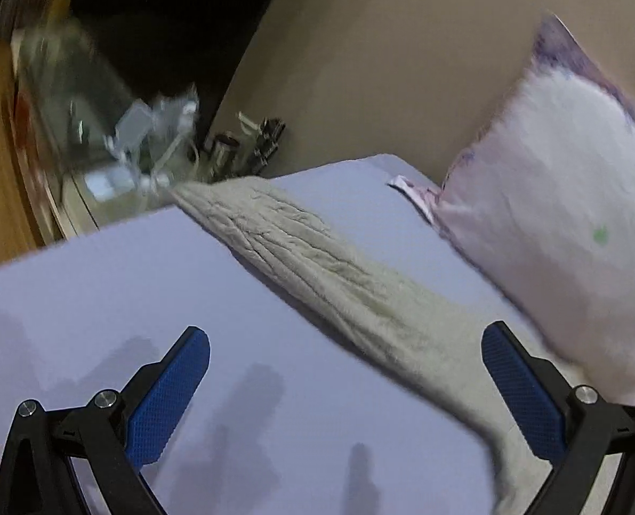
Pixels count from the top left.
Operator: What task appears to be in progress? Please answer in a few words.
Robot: Handling fabric on a bed
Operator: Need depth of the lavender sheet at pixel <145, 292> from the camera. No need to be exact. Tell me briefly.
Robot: Around 6 in.
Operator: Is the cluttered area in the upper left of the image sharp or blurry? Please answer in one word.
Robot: Blurry
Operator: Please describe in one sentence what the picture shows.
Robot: The picture shows two black gripper fingers with blue pads above a bed with a pale lavender sheet, on which lie a long strip of beige fabric and a white and pinkish pillow, with a cluttered glass-topped surface in the background.
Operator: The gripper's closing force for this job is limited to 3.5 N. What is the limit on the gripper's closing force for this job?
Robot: The closing force is limited to 3.5 N.
